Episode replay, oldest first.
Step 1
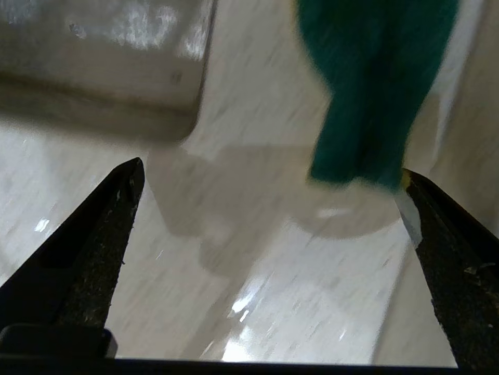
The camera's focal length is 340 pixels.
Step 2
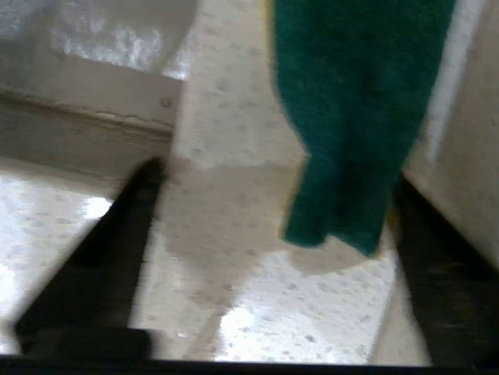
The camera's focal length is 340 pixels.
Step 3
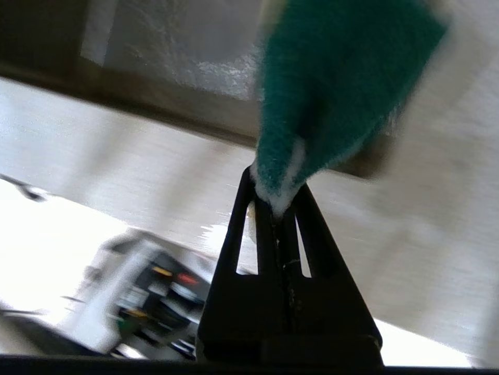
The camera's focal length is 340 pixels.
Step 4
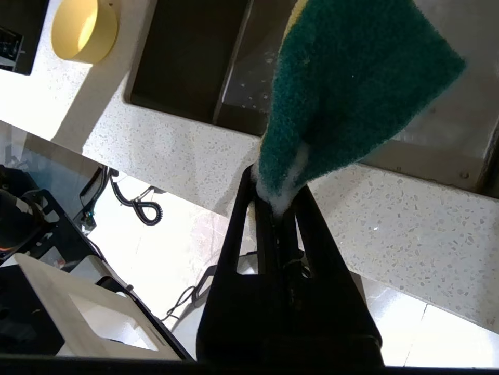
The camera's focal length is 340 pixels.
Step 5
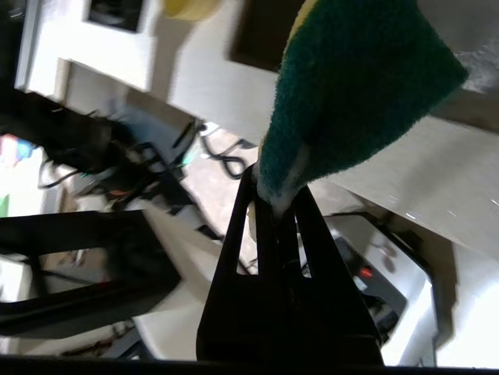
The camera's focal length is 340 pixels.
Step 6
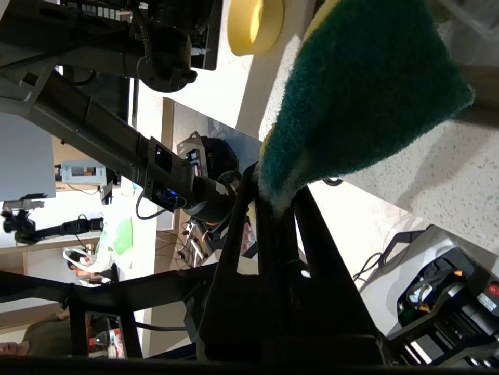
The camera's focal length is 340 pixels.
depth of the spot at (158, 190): 576 mm
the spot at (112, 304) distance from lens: 297 mm
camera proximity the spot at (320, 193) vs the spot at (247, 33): the spot at (247, 33)
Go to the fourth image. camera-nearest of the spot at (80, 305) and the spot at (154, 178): the spot at (80, 305)
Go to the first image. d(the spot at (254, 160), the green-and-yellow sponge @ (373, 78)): 57 mm
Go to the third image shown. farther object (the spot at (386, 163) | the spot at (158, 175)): the spot at (158, 175)
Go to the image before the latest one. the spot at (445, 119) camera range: 324 mm
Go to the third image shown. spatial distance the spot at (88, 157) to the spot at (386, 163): 269 mm
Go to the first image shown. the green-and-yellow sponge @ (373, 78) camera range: 126 mm
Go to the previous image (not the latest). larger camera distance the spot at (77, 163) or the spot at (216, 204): the spot at (216, 204)
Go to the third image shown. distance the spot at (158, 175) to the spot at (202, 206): 52 mm
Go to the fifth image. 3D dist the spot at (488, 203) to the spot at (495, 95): 97 mm
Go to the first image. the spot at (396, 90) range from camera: 129 mm
